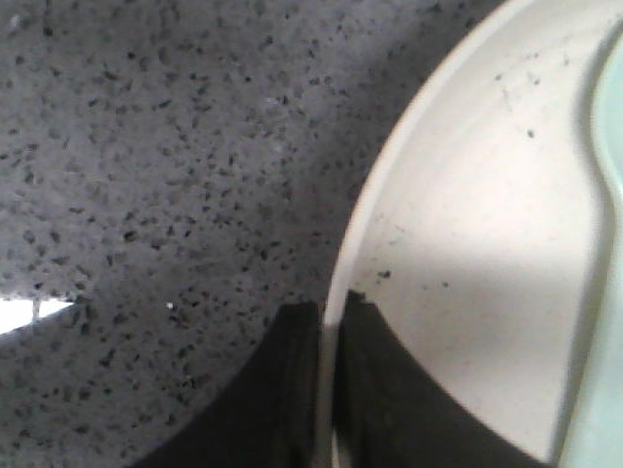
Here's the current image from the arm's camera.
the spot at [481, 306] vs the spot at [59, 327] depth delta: 2.0 cm
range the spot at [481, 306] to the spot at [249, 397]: 8.5 cm
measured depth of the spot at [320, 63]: 13.8 cm
